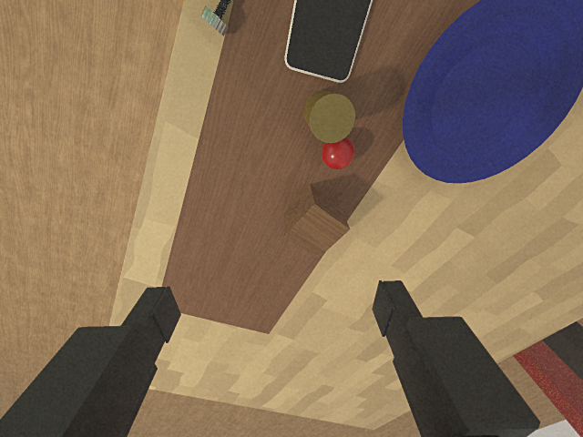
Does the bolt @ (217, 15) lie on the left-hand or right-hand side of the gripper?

It's left for the bolt @ (217, 15).

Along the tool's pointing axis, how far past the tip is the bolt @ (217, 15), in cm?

About 20.3 centimetres along the axis.

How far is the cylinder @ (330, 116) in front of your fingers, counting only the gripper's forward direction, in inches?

6.0 inches more.

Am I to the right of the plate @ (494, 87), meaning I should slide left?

Nope

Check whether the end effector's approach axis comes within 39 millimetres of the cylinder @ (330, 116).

Nope

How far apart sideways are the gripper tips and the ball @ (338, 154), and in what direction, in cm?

Close to 6.5 centimetres to the right.

